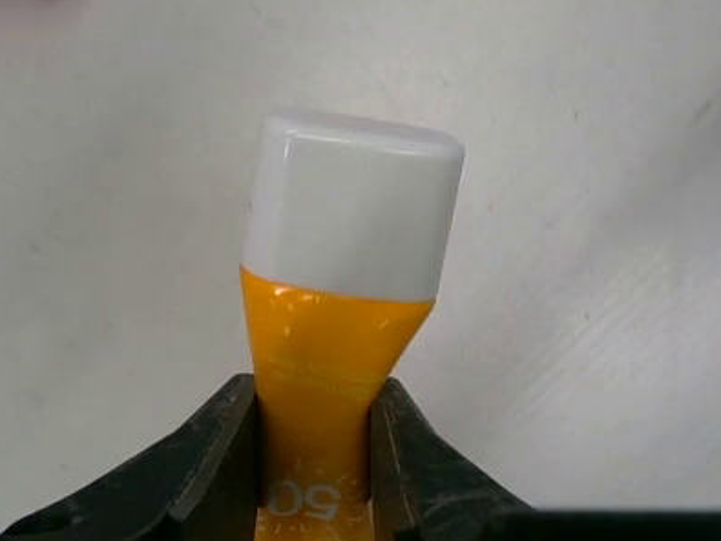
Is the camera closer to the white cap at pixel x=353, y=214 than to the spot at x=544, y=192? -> yep
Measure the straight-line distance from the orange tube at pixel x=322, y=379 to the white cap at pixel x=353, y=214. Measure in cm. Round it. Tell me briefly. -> Looks like 3 centimetres.
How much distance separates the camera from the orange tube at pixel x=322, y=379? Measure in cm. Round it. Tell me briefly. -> Looks like 13 centimetres.
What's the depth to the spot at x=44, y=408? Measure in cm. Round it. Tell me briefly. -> Maybe 26 centimetres.
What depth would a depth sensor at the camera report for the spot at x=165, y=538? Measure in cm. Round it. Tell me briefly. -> 7 centimetres, roughly.
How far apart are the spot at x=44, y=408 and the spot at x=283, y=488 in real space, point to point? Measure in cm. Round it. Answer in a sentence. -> It comes to 17 centimetres.
